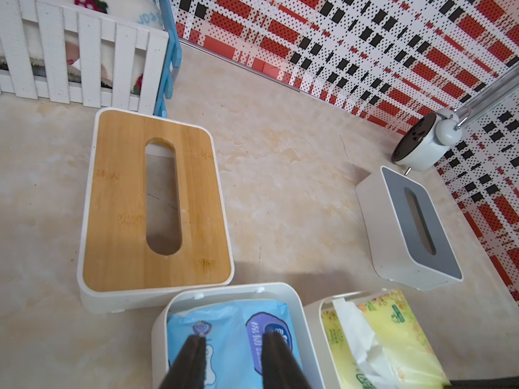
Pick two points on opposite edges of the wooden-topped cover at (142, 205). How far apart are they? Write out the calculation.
Actual size ≈ 12.1 cm
Opposite edges: (84, 212), (221, 198)
Apparent size = sqrt((221 - 84)^2 + (212 - 198)^2) = 138 px
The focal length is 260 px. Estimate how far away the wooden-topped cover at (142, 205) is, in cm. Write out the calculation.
Distance = focal length * actual size / apparent size = 260 * 12.1 / 138 = 22.8 cm
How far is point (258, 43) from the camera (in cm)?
55.0
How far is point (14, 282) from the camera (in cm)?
20.2
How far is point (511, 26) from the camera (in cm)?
53.9
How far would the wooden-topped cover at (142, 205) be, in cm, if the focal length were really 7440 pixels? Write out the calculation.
Distance = focal length * actual size / apparent size = 7440 * 12.1 / 138 = 652.3 cm
